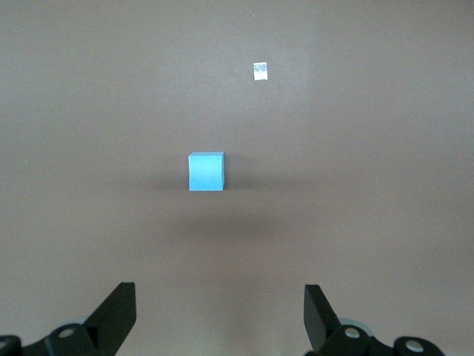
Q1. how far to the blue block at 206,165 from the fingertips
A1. 34 cm.

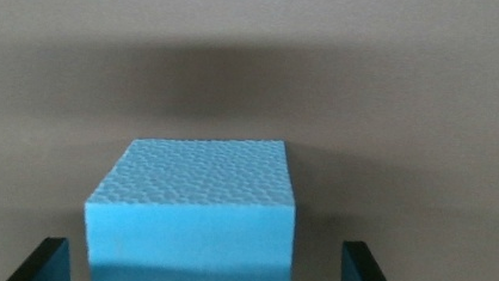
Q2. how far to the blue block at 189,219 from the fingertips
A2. 5 cm.

